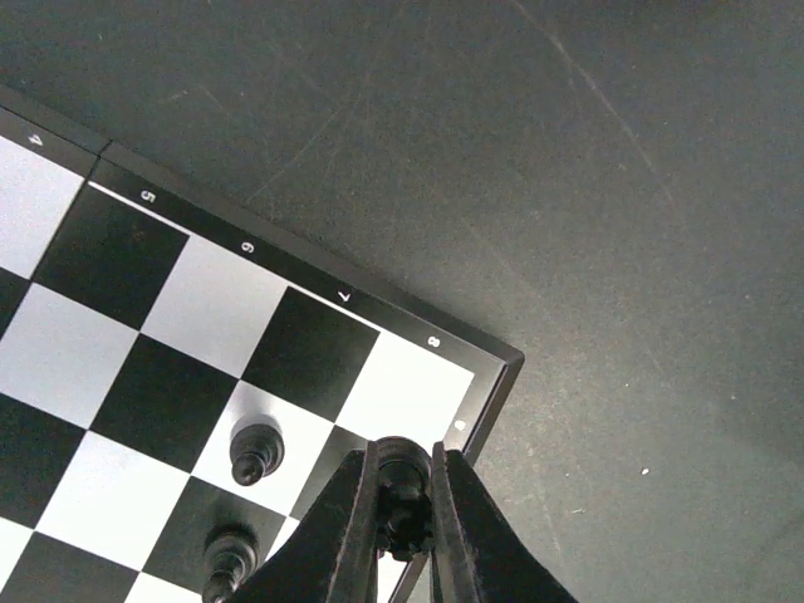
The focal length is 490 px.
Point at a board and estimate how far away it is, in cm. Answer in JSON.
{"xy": [168, 320], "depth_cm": 14.3}
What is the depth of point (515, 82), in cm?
17.3
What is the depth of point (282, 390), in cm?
14.8
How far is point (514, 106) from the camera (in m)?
0.173
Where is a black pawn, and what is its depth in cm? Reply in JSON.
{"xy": [258, 446], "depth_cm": 13.7}
